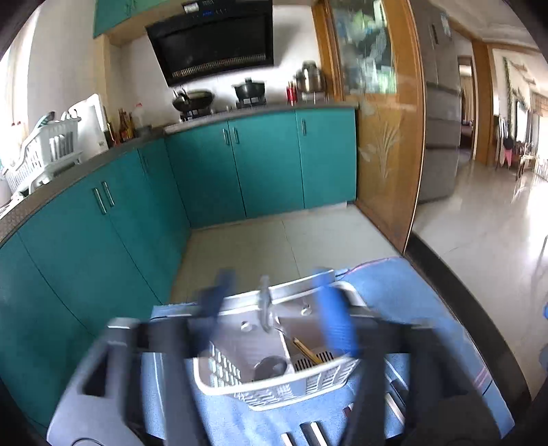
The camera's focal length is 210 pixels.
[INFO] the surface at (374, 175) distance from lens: 125 cm
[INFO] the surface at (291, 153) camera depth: 132 cm
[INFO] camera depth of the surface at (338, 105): 118 cm
